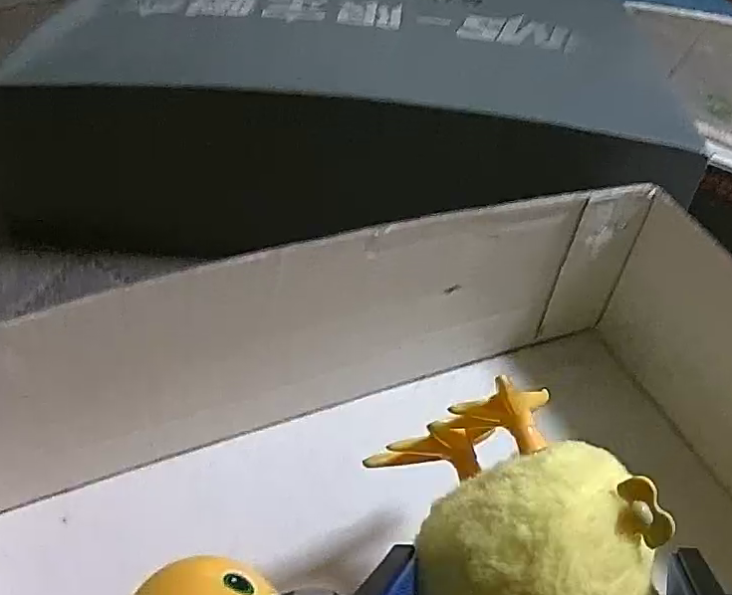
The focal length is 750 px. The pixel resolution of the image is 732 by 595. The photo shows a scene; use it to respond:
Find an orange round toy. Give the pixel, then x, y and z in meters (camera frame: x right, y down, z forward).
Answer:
[202, 589], at (-0.037, 0.060, 0.148)

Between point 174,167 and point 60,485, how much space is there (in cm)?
12.2

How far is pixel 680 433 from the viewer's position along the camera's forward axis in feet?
0.79

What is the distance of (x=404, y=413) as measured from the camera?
0.789 feet

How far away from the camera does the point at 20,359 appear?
0.17 meters

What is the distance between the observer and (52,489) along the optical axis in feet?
0.68

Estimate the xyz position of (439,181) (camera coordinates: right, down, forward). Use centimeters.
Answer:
(2.6, -4.2, 26.9)

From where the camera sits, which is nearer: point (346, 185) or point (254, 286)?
point (254, 286)

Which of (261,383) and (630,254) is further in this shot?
(630,254)

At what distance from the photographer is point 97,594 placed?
18.7cm

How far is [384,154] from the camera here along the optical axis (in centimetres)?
26.4

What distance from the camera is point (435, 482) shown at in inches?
8.74

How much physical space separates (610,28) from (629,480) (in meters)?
0.27

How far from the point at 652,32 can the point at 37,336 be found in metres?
0.53

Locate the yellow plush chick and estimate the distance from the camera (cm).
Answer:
(546, 569), 12.0 cm

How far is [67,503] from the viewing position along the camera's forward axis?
206 millimetres

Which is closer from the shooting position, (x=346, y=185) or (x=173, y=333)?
(x=173, y=333)

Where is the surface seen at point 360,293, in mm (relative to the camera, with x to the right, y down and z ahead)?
(-2, -1, 213)

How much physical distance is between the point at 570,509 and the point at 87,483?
0.492 feet
